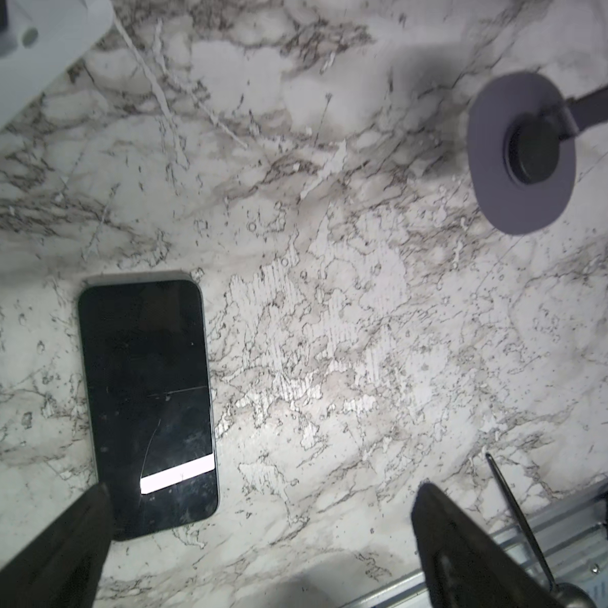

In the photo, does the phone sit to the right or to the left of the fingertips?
left
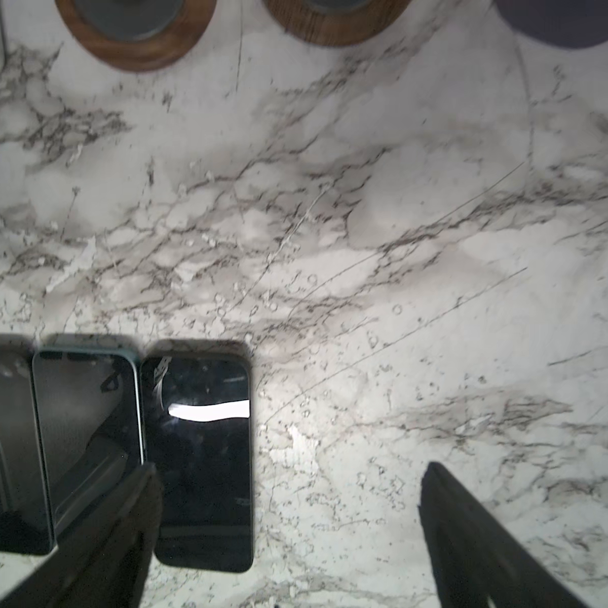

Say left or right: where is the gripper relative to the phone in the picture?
right
